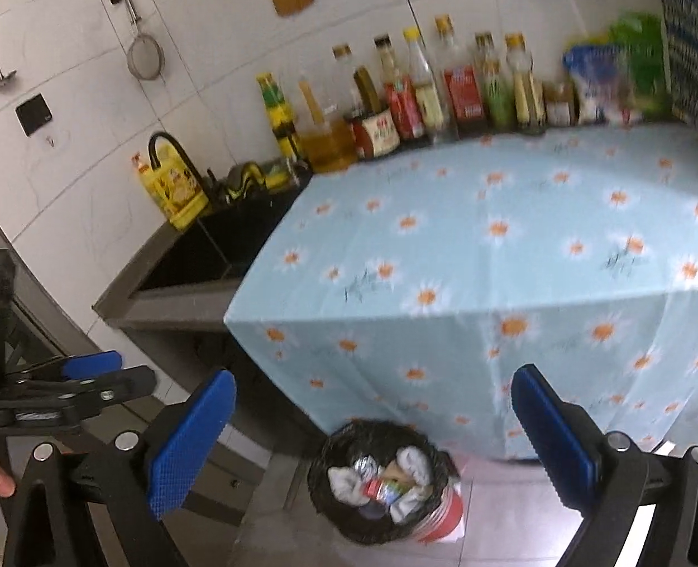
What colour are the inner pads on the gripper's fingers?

The inner pads are blue.

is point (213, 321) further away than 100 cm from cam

no

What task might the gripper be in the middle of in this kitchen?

It isn't clear which task is going on, as the gripper is open and holding nothing in front of a covered surface.

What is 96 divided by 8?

12

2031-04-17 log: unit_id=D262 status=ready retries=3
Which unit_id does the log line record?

The log line records unit_id D262.

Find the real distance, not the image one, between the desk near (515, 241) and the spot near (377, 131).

40.0 cm

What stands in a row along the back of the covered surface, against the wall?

Bottles and jars

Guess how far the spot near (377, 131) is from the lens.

64.1 cm

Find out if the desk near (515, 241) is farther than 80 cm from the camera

no

